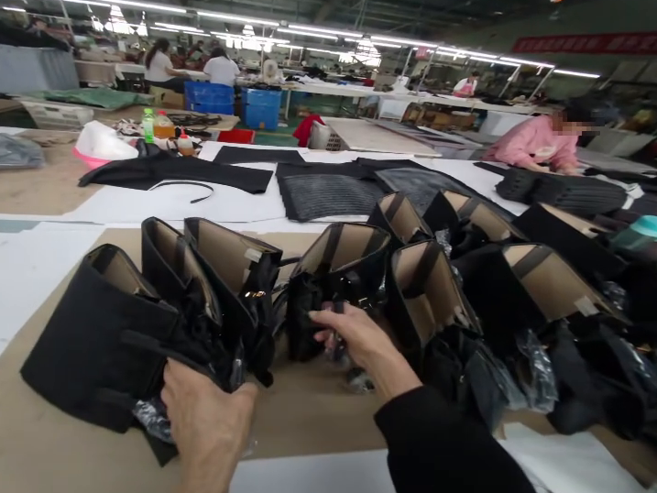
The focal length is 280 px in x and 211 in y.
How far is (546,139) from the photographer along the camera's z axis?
6.363ft

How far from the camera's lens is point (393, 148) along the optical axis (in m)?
1.761

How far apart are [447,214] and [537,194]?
859 mm

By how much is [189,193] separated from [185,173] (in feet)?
0.613

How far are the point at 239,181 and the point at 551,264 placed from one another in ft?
3.066

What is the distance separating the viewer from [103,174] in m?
0.830

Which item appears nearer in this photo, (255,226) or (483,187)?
(255,226)

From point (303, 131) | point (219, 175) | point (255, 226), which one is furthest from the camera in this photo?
point (303, 131)

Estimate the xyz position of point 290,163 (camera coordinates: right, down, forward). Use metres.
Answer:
(-0.179, -0.520, 1.250)

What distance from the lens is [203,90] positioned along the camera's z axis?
119.14 inches

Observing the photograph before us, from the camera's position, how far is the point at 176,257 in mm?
462

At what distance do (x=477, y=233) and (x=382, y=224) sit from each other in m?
0.227

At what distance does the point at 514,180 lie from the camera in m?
1.362

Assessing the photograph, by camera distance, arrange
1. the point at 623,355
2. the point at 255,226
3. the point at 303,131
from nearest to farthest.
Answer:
the point at 623,355 < the point at 255,226 < the point at 303,131

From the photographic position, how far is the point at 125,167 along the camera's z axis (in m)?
0.869

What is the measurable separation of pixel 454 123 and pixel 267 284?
8.490 metres

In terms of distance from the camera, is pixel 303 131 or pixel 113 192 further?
pixel 303 131

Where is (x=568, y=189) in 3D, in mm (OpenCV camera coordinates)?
(921, -307, 1185)

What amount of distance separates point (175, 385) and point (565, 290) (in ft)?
2.161

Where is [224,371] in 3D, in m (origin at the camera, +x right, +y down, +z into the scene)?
(-0.119, 0.179, 0.348)

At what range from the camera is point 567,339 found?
1.623 feet

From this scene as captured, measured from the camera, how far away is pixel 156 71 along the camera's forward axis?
3352 millimetres

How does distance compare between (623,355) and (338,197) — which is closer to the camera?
(623,355)
